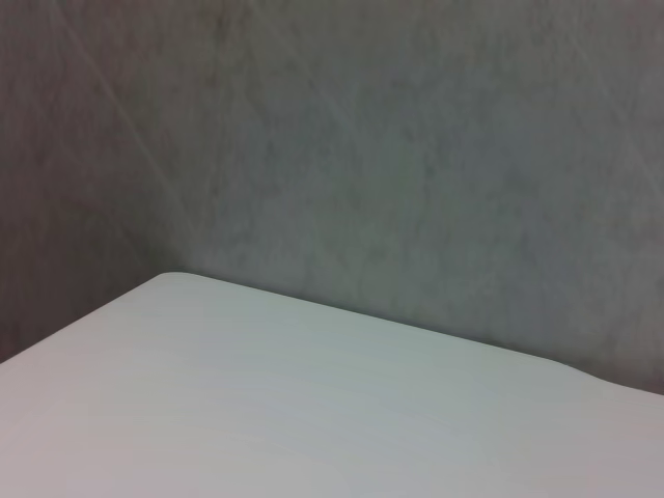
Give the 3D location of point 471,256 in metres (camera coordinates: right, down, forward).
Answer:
(0.134, 0.005, 0.581)

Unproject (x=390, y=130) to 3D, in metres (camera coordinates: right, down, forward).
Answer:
(0.059, -0.109, 0.567)

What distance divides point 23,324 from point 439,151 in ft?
1.575

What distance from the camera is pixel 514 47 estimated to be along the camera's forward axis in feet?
1.743

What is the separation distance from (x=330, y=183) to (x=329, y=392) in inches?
8.47

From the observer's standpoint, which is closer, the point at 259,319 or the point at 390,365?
the point at 390,365

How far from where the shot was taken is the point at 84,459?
33.3cm

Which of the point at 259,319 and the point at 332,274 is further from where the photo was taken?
the point at 332,274

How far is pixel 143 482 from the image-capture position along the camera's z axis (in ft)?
1.059

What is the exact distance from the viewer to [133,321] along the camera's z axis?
1.674 ft

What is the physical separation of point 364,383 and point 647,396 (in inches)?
9.84

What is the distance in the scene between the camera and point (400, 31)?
0.545m

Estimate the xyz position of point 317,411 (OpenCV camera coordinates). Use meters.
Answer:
(-0.005, 0.106, 0.422)

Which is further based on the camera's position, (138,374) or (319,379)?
(319,379)

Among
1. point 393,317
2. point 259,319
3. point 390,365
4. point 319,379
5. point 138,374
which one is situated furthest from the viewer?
point 393,317

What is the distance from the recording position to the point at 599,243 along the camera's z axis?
0.557 metres

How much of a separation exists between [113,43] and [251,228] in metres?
0.215

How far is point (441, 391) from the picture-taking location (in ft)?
1.587

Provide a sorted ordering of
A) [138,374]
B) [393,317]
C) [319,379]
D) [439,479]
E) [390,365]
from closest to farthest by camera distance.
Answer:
[439,479] → [138,374] → [319,379] → [390,365] → [393,317]

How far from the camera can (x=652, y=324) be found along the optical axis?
1.860 ft

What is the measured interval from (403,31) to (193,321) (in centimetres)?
30.4

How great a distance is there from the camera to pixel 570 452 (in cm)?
43.0

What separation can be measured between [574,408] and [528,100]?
0.255 m
